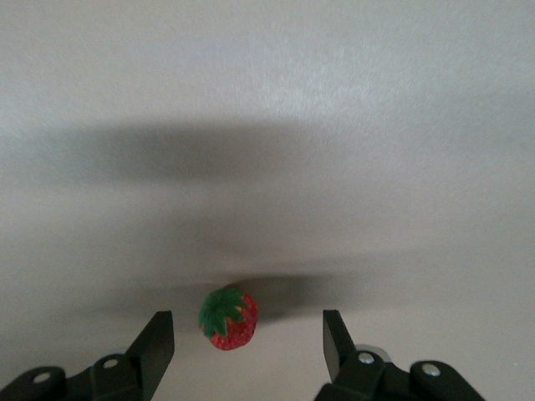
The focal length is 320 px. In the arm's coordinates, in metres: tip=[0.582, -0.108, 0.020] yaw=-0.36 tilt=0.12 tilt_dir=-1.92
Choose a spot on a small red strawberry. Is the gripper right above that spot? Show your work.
Small red strawberry: pixel (229, 312)
Where the gripper would land: (249, 309)
Gap right in the picture ≈ -0.010 m
Gap up in the picture ≈ 0.002 m
Picture right, in the arm's axes = (cos(yaw), sin(yaw)) = (cos(-0.36), sin(-0.36)) = (0.936, -0.352)
Picture up, in the arm's axes = (-sin(yaw), cos(yaw)) = (0.352, 0.936)
Move = gap right × picture right + gap up × picture up = -0.010 × (0.936, -0.352) + 0.002 × (0.352, 0.936) = (-0.009, 0.005) m
Target = tip + move = (0.582, -0.108) + (-0.009, 0.005) = (0.573, -0.103) m
Distance to move = √((-0.009)² + 0.005²) = 0.010 m
Lined up (within 0.02 m)? 0.010 < 0.02, so yes
